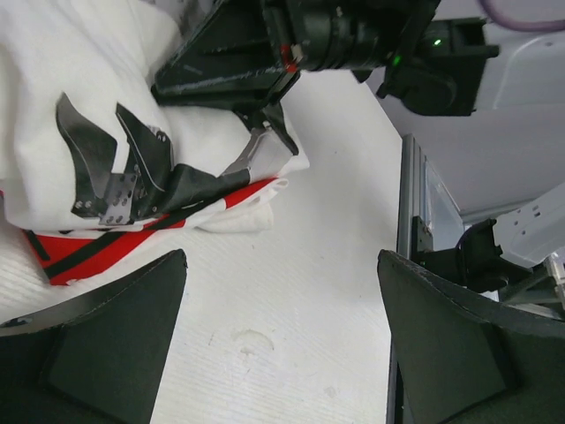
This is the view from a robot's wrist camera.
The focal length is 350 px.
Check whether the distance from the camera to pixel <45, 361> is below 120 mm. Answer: yes
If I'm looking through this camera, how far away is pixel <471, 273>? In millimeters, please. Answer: Around 487 mm.
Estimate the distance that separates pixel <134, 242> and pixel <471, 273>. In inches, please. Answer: Just about 18.0 in.
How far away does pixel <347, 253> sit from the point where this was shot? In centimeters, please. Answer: Around 41.7 cm.
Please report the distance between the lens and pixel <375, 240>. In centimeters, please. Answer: About 48.5 cm.
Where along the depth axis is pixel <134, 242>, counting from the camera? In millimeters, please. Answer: 207 mm from the camera.
